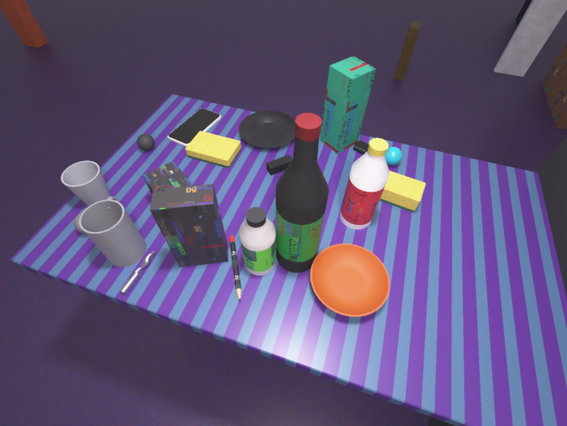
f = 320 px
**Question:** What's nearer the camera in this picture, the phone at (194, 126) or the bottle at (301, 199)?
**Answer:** The bottle is closer to the camera.

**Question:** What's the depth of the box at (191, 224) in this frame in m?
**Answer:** Estimated at 0.480 m.

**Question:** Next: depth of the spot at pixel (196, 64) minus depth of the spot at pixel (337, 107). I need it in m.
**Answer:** The spot at pixel (196, 64) sits 1.543 m further back.

